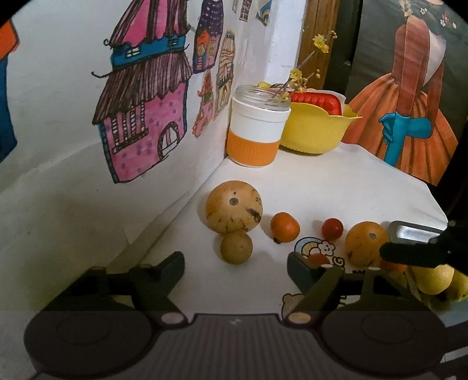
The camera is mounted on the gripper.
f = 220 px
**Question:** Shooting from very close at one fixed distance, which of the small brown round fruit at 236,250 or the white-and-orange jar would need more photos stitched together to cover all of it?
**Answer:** The white-and-orange jar.

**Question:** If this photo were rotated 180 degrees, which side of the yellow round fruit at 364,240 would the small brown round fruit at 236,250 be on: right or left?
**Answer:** Right.

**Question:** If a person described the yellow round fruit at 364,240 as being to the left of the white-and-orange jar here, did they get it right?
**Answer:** No.

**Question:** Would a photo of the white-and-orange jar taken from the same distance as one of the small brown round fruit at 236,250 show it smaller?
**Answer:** No.

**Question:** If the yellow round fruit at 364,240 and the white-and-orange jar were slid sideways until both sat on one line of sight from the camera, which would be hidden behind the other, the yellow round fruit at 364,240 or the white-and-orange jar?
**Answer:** The white-and-orange jar.

